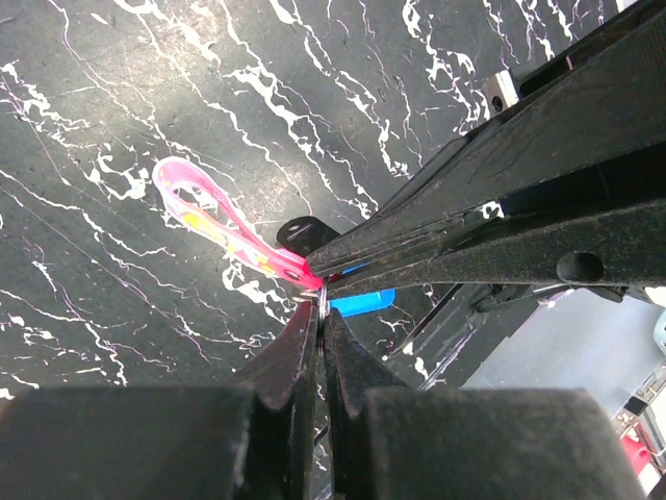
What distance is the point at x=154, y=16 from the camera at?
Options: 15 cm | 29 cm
29 cm

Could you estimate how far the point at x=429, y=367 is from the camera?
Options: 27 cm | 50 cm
50 cm

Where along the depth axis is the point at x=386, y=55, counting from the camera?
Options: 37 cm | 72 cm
37 cm

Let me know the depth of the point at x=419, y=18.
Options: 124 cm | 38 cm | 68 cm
38 cm

